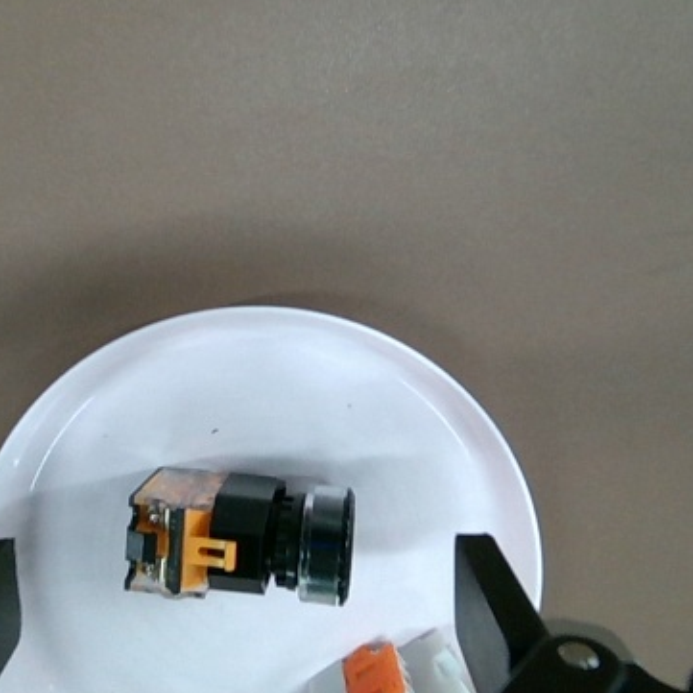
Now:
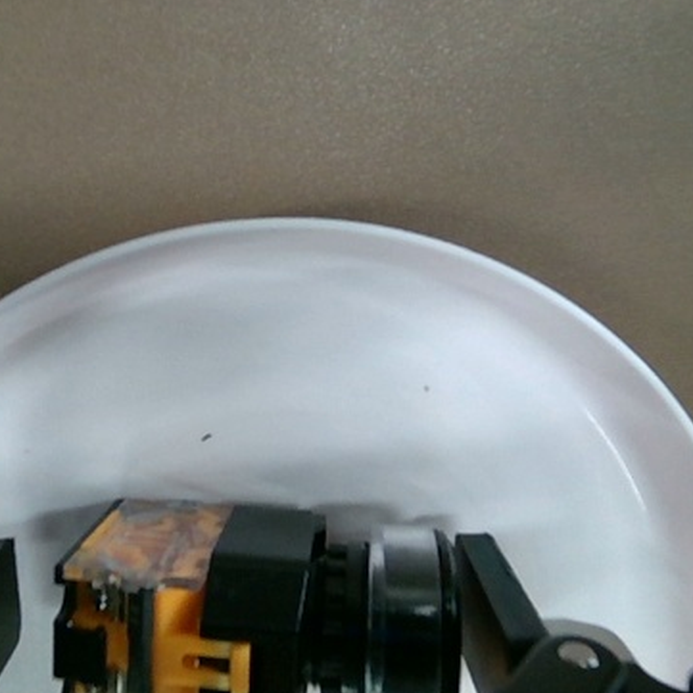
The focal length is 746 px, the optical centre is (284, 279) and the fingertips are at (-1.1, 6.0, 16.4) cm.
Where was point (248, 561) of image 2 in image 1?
[237, 500]
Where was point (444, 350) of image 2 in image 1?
[360, 382]
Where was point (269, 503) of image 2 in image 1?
[250, 471]
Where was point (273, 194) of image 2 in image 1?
[259, 287]
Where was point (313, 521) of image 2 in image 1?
[276, 483]
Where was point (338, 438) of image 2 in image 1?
[294, 433]
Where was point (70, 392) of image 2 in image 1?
[133, 403]
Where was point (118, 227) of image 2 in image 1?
[164, 302]
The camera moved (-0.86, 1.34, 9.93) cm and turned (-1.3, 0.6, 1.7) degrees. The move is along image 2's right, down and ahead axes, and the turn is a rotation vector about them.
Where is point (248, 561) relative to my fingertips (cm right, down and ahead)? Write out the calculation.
In image 1: (237, 500)
Lens distortion: small
Corrected for the turn = (237, 500) rotated by (1.3, -0.6, -1.7) degrees = (236, 483)
Shift in y = 483 - 561 = -78 px
Pixels from centre = 483 - 279 = 204 px
Depth = (focal length * move down - pixels from centre * move ahead) / shift = (746 * 1.34 - 204 * 9.93) / (-78) = (999.64 - 2025.72) / (-78) = -1026.08 / (-78) = 13.2 cm
Right of the camera = (x - centre x) * depth / focal length = (248 - 284) * 13.2 / 746 = -0.6 cm
Down from the camera = (y - centre y) * depth / focal length = (561 - 279) * 13.2 / 746 = 5.0 cm
From the fingertips = (right, down, depth) - fingertips = (-0.6, 5.0, 13.2) - (-1.1, 6.0, 16.4) = (0.5, -1.0, -3.2) cm
Between the fingers? maybe
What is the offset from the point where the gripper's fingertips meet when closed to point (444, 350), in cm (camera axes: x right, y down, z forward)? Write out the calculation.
In image 1: (360, 382)
Lens distortion: small
Corrected for the turn = (360, 382) rotated by (1.3, -0.6, -1.7) degrees = (355, 363)
Shift in x = 355 - 444 = -89 px
Pixels from centre = 355 - 284 = 71 px
Depth = (focal length * move right - pixels from centre * move ahead) / shift = (746 * (-0.86) - 71 * 9.93) / (-89) = (-641.56 - 705.03) / (-89) = -1346.59 / (-89) = 15.1 cm
Right of the camera = (x - centre x) * depth / focal length = (444 - 284) * 15.1 / 746 = 3.2 cm
Down from the camera = (y - centre y) * depth / focal length = (350 - 279) * 15.1 / 746 = 1.4 cm
From the fingertips = (right, down, depth) - fingertips = (3.2, 1.4, 15.1) - (-1.1, 6.0, 16.4) = (4.3, -4.6, -1.3) cm
Between the fingers? no
